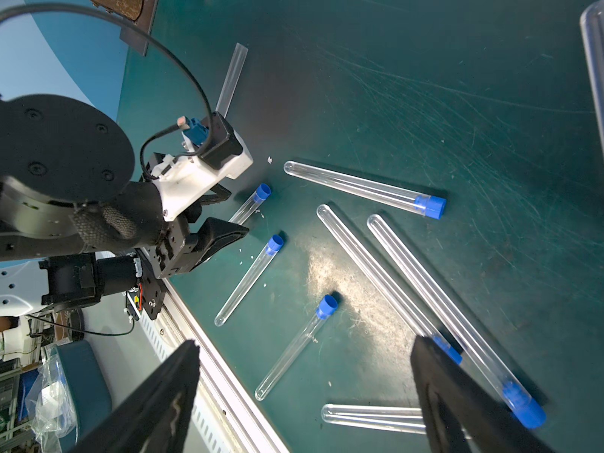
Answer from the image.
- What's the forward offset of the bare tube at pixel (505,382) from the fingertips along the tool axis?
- Close to 4.5 centimeters.
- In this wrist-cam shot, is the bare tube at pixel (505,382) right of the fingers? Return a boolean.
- True
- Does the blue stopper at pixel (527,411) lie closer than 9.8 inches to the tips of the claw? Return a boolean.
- True
